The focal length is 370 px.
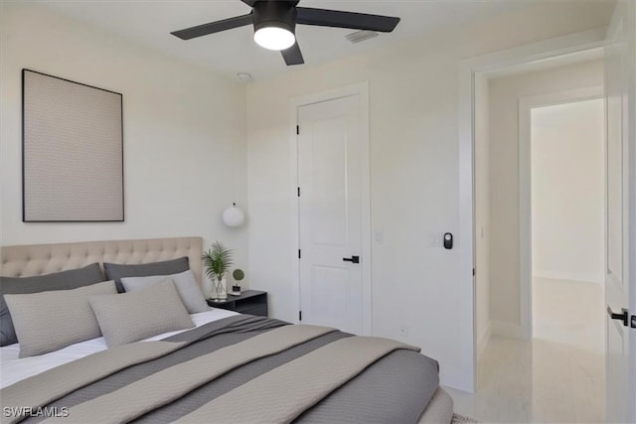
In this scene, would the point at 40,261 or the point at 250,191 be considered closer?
the point at 40,261

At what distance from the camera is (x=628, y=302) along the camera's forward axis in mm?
1489

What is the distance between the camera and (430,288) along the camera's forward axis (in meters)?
2.97

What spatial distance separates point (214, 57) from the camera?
3.34 metres

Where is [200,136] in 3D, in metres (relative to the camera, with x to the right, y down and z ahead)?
(-1.13, -0.72, 3.58)

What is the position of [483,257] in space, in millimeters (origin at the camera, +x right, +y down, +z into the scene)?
(1710, 472, 3865)

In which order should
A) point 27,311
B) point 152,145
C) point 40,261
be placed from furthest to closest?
point 152,145, point 40,261, point 27,311

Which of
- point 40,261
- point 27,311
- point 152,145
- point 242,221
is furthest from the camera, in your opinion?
point 242,221

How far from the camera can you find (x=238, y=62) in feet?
11.3

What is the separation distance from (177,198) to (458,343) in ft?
8.68

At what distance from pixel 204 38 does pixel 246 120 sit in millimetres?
1165

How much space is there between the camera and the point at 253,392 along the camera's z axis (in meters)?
1.35

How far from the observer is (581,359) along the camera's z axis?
132 inches

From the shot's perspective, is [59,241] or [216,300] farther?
[216,300]

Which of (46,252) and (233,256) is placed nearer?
(46,252)

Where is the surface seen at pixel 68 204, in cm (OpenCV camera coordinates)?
(-174, -6, 261)

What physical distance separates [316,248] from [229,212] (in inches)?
36.9

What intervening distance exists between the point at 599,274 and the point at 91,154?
25.4 ft

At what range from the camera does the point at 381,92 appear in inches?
127

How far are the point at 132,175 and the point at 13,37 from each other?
1.13 metres

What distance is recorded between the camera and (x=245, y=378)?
1.53m

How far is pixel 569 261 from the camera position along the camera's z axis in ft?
22.5

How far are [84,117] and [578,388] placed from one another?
164 inches
